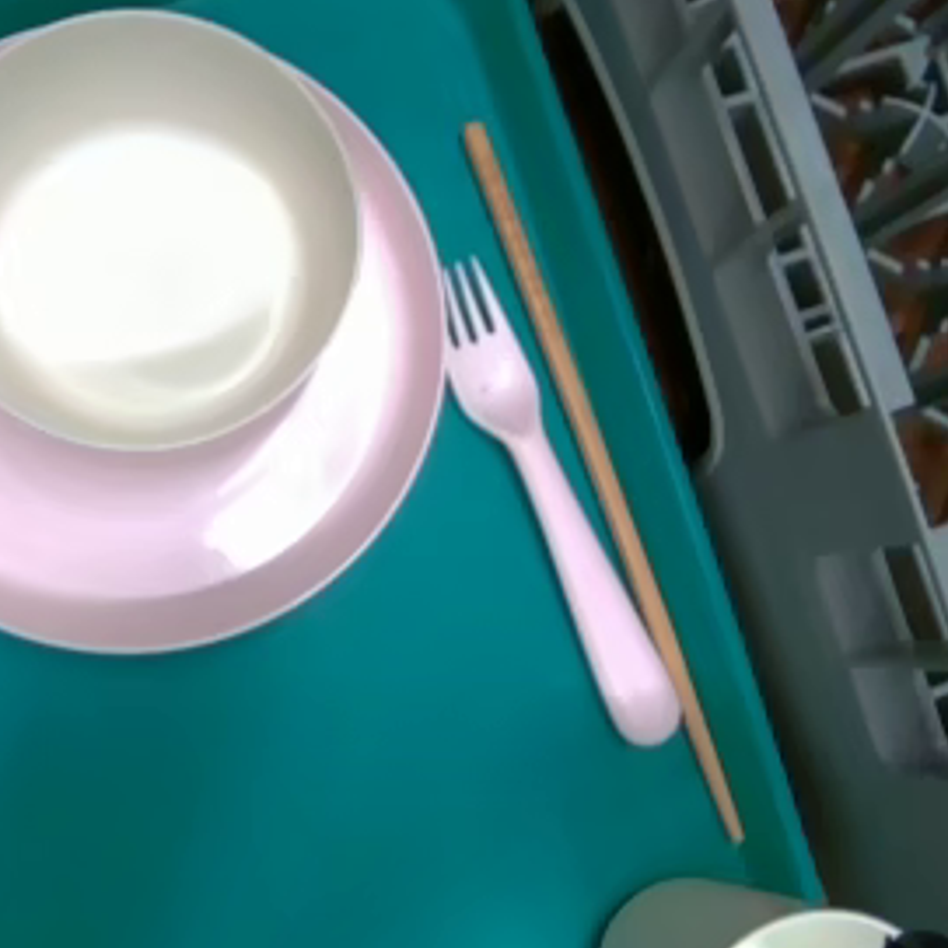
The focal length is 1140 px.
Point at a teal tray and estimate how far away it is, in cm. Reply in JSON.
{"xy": [190, 921], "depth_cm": 34.3}
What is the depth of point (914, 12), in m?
0.361
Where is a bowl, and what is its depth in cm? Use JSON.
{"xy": [134, 239], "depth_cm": 34.4}
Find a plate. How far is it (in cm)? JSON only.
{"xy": [110, 550], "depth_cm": 34.0}
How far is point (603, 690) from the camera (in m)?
0.350
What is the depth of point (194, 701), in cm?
34.6
